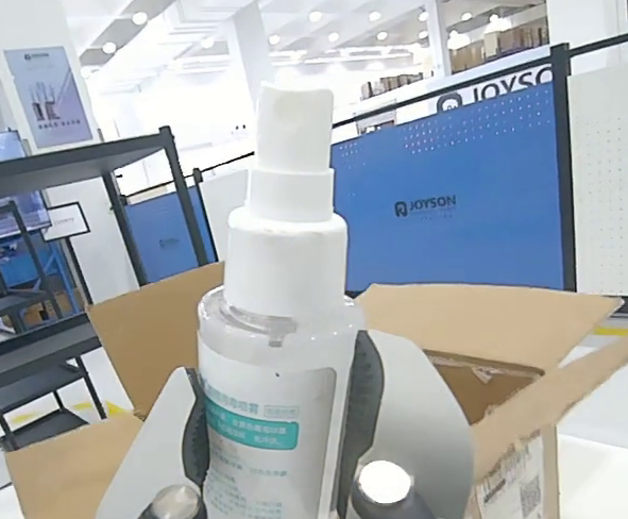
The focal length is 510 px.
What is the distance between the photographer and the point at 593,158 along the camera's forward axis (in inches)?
89.57

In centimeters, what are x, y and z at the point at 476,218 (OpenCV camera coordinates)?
(80.3, -17.6, 270.3)

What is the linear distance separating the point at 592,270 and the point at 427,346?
7.246ft

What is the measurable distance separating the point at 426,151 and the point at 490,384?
2503 millimetres

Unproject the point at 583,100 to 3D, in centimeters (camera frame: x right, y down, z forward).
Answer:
(109.5, -63.4, 225.0)

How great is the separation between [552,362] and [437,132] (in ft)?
8.170

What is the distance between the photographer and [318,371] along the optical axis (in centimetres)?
10.7

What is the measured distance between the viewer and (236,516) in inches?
4.54

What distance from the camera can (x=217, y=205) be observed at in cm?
391.0

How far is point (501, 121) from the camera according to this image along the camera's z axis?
8.222 feet

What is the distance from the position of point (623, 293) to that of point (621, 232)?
27.1 centimetres

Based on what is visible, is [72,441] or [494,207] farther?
[494,207]

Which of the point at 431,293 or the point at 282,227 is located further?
the point at 431,293

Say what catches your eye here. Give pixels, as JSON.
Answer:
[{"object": "clear spray bottle", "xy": [270, 428]}]

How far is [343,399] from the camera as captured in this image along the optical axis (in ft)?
0.372

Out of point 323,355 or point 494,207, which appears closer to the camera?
point 323,355

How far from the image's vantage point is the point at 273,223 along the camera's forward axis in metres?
0.105

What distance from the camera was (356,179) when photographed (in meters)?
3.162
